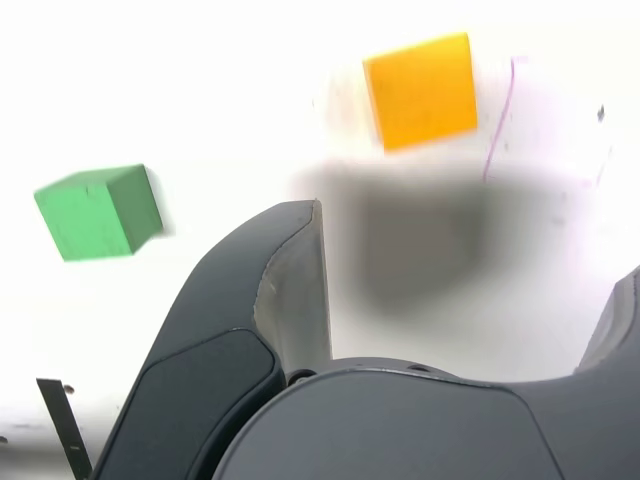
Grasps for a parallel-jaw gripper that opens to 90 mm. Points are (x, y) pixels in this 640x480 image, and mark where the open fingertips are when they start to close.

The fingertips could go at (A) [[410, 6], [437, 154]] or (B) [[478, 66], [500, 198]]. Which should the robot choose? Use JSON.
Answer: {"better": "A", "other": "slips"}

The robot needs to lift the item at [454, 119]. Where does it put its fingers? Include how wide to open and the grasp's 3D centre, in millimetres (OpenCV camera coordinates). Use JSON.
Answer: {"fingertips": [[346, 107], [478, 72]], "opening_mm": 64, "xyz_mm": [46, -73, 188]}

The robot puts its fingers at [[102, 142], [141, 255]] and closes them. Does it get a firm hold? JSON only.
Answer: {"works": true}

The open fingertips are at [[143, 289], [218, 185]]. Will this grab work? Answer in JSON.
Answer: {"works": false, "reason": "slips"}

